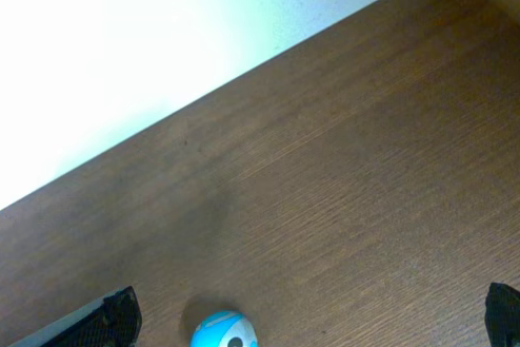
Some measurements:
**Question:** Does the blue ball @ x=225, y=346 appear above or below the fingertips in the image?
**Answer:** below

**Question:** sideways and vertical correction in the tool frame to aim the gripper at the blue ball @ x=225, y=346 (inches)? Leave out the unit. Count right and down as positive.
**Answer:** -2.6, 6.7

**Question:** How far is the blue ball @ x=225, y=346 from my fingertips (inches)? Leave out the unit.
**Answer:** 8.7

